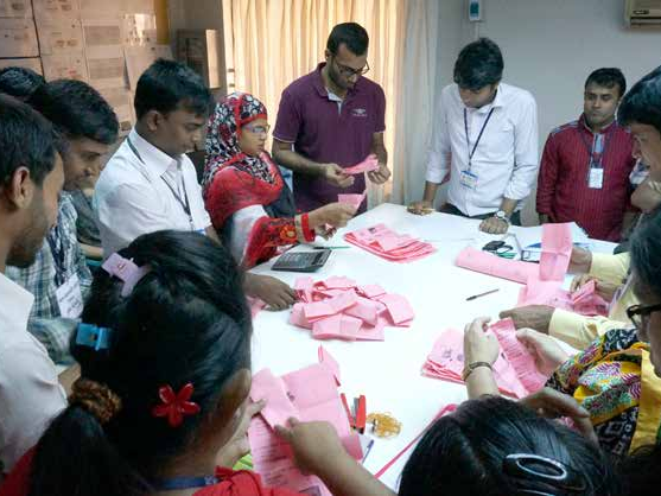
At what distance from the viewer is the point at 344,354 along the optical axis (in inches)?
63.7

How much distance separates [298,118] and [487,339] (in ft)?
6.65

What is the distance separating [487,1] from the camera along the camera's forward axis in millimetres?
4306

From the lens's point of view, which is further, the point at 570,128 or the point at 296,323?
the point at 570,128

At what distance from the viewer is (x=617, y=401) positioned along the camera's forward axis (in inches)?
39.7

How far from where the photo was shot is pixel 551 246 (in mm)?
2066

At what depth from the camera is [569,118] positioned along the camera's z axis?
420 cm

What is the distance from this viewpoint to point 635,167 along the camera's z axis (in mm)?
2990

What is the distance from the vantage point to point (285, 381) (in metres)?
1.39

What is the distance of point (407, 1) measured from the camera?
428cm

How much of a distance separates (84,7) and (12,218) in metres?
2.18

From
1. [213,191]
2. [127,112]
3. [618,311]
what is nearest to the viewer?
[618,311]

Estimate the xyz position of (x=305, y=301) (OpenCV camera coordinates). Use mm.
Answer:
(-86, 189, 1892)

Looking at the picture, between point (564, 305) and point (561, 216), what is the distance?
1542 mm

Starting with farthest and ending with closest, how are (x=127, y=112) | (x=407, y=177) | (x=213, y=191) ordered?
(x=407, y=177)
(x=127, y=112)
(x=213, y=191)

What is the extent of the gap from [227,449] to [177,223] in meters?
0.98

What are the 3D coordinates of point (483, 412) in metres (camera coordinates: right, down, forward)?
(0.20, 0.22, 0.71)

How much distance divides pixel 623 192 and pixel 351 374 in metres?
2.33

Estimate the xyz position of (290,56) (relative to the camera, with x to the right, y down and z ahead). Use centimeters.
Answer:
(-27, -128, 361)

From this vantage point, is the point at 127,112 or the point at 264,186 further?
the point at 127,112

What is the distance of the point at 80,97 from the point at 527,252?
180 cm

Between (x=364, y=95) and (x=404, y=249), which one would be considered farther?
(x=364, y=95)

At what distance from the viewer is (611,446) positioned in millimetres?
1012
